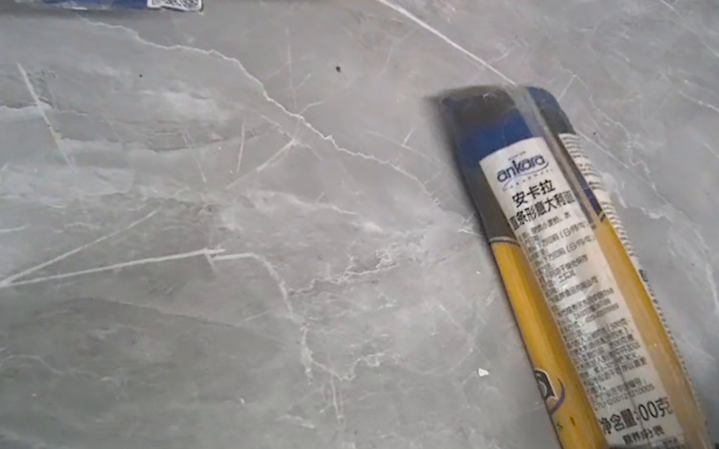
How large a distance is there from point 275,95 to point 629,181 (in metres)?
0.254

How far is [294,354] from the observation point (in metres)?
0.270

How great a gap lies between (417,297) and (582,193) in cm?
11.2

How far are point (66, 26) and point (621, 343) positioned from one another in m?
0.312

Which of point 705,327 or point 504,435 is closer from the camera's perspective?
point 504,435

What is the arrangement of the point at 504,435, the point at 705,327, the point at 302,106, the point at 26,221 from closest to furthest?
the point at 26,221 < the point at 504,435 < the point at 302,106 < the point at 705,327

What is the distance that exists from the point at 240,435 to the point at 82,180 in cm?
12.5

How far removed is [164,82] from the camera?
30.1 cm

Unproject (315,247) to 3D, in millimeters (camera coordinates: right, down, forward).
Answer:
(-22, 12, 296)

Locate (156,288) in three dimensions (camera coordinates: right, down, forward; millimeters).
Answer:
(-88, 27, 258)

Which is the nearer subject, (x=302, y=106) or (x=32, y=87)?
(x=32, y=87)

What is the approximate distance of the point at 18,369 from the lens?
225 mm

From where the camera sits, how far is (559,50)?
1.449ft

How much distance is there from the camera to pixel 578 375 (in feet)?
0.987

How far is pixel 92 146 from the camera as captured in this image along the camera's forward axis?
0.273m

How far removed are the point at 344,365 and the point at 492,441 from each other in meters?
0.085

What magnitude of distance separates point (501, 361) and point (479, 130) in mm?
125

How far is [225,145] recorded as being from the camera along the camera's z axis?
11.80 inches

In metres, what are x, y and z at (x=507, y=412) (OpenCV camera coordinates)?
(0.076, 0.092, 0.301)

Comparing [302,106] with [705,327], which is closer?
[302,106]

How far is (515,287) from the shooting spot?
0.323 metres

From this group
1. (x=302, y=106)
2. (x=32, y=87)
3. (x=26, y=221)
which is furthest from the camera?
(x=302, y=106)

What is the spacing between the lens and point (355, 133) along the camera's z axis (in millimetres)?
336
